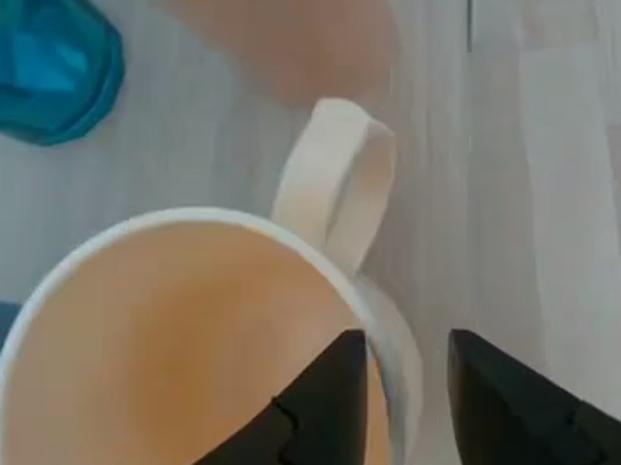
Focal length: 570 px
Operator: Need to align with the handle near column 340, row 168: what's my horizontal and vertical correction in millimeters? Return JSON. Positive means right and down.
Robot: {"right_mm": -14, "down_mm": -33}
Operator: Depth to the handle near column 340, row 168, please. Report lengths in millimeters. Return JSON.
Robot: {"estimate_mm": 117}
